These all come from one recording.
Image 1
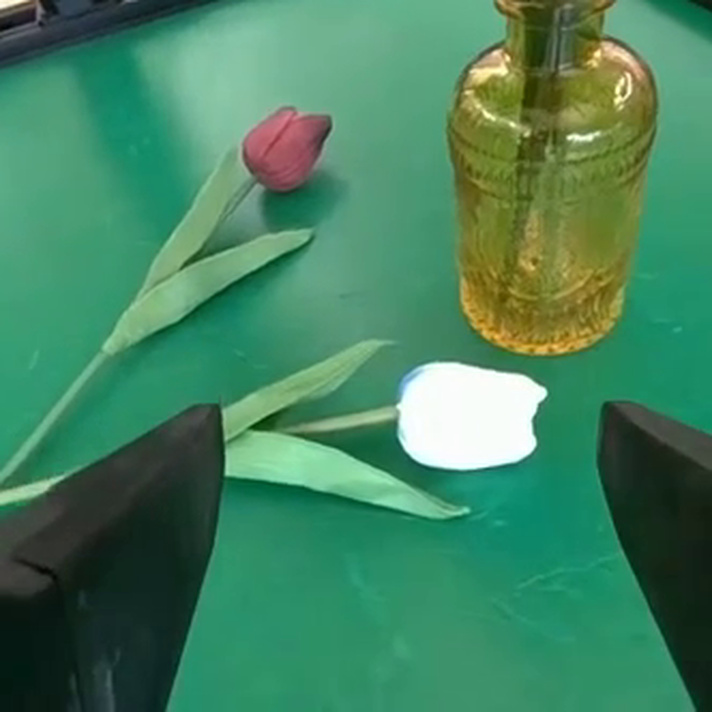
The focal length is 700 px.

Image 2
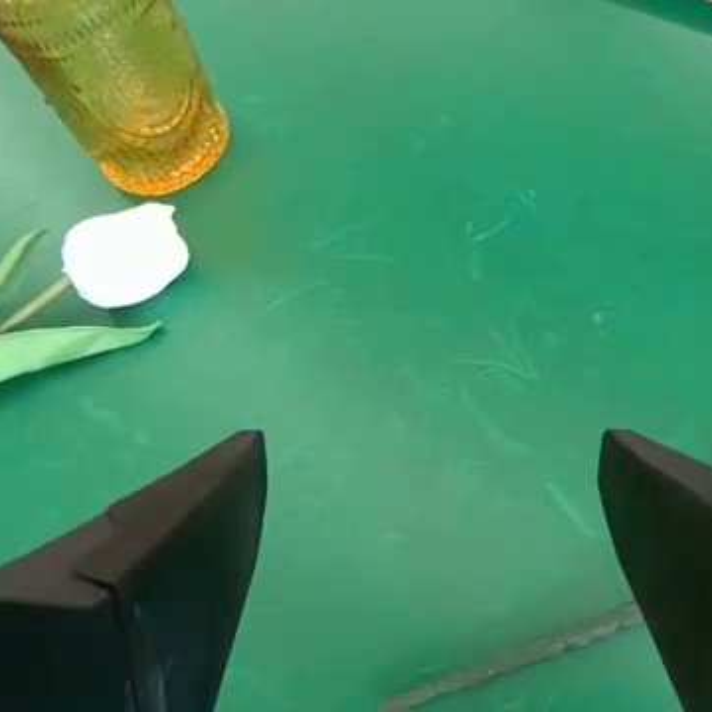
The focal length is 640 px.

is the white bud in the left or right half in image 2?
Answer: left
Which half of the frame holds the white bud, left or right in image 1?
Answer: right
